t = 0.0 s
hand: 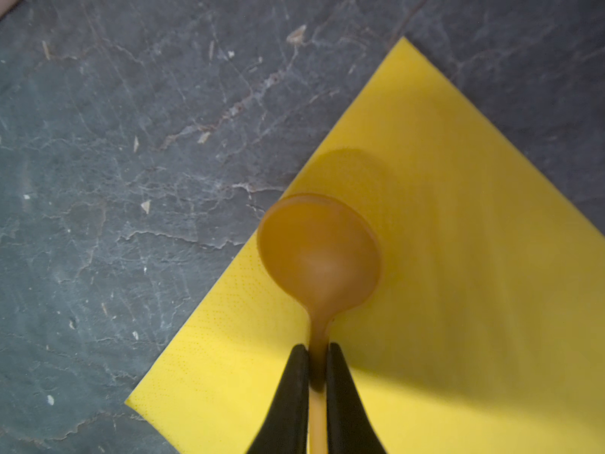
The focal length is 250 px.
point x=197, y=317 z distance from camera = 5 inches
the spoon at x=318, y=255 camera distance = 3 inches
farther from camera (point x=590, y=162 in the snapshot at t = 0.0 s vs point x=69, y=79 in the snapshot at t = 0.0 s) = Point x=69, y=79 in the snapshot at t = 0.0 s
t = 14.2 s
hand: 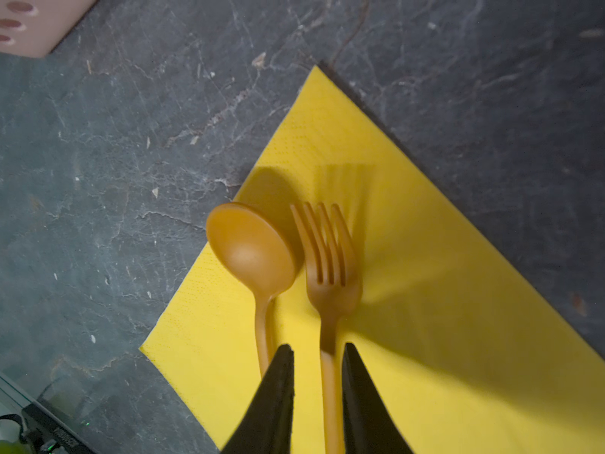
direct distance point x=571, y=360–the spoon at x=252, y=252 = 4 inches
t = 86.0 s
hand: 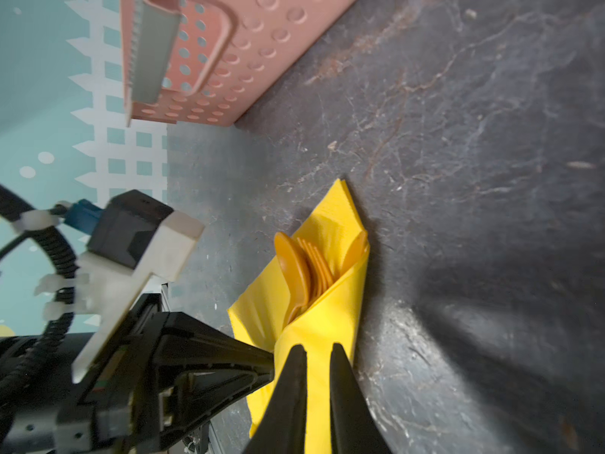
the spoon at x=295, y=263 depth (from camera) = 6 inches
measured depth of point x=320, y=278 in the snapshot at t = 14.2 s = 4 inches
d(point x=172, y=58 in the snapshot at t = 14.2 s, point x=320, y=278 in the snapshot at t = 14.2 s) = 4 inches
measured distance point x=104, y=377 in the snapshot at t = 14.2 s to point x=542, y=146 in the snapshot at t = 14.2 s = 13 inches
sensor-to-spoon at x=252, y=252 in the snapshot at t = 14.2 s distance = 4 inches
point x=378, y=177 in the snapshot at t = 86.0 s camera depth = 4 inches
